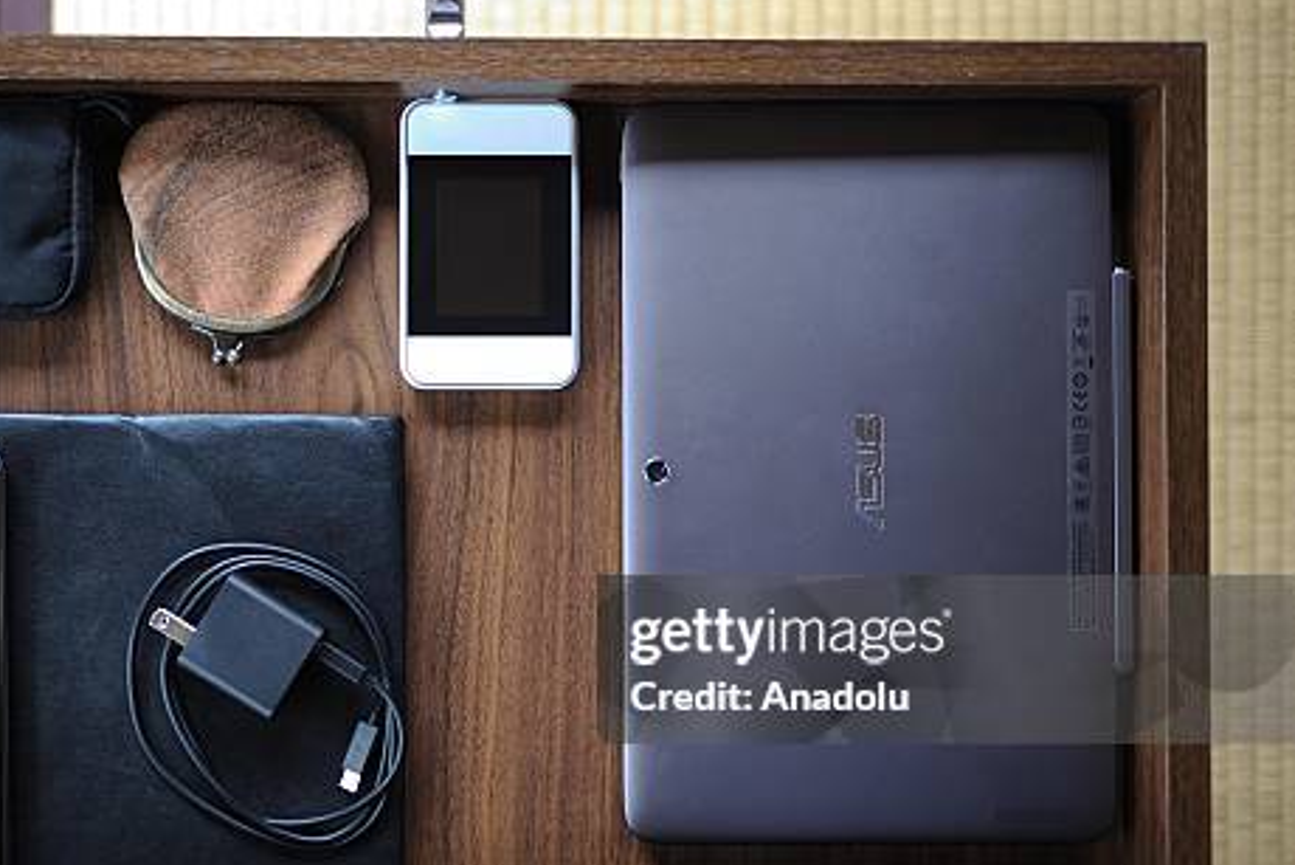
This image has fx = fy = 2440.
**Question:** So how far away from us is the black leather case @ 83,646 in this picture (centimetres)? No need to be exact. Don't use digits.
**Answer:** eighty-seven centimetres

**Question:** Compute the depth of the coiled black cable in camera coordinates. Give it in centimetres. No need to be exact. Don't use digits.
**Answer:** eighty-seven centimetres

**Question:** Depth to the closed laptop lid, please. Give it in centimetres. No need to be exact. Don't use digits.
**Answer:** eighty-seven centimetres

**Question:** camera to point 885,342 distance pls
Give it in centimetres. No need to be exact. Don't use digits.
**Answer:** eighty-seven centimetres

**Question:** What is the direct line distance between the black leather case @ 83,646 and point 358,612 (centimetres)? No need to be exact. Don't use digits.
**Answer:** ten centimetres

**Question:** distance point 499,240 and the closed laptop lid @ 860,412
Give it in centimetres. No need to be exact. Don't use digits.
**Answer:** fourteen centimetres

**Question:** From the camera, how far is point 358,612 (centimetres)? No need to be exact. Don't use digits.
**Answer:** eighty-seven centimetres

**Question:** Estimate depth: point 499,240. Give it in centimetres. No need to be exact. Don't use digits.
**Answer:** eighty-eight centimetres

